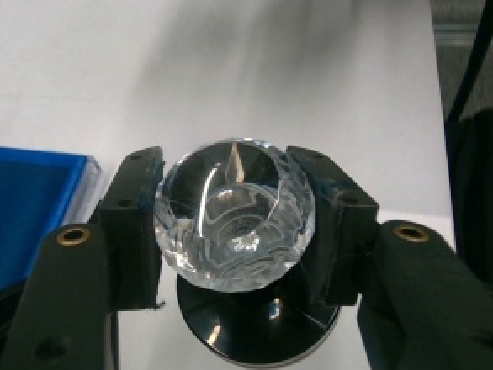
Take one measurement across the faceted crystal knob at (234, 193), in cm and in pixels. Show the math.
Physical size ≈ 4.0 cm
Endpoints: (234, 140), (234, 291)
Size in pixels = 291 - 140 = 151 px
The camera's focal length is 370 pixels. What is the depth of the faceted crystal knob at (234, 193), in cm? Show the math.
Depth = focal length · physical size / size in pixels = 370 · 4.0 / 151 = 9.8 cm
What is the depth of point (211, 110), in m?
0.226
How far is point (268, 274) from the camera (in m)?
0.086
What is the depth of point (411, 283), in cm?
6.3
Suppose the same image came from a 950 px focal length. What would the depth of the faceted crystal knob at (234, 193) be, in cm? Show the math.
Depth = focal length · physical size / size in pixels = 950 · 4.0 / 151 = 25.2 cm
